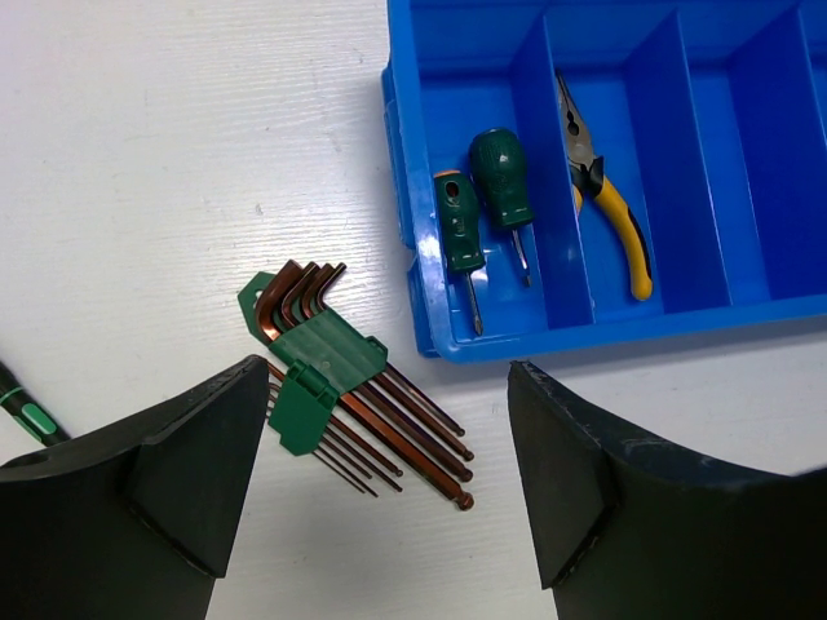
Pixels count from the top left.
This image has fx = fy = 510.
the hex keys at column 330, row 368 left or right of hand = Left
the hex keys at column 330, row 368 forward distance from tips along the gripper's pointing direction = 8.1 centimeters
